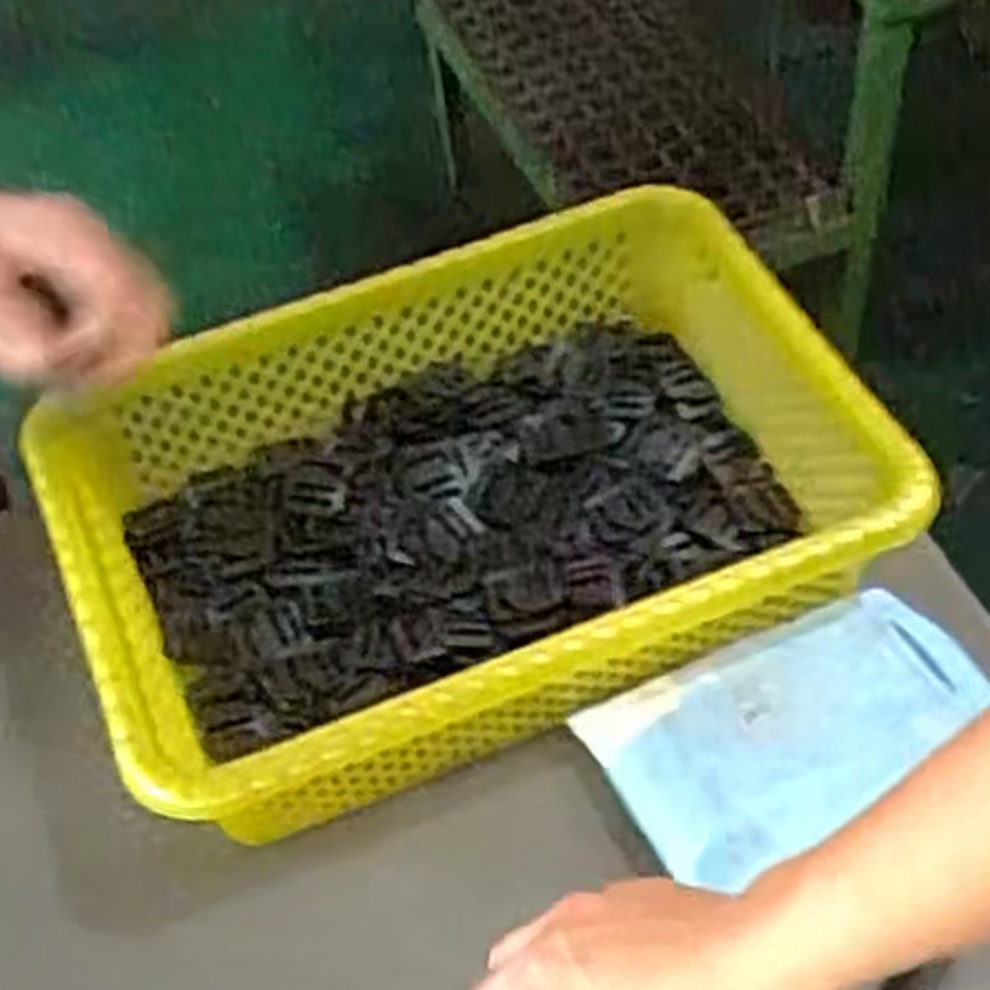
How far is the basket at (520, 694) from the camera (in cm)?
64.8
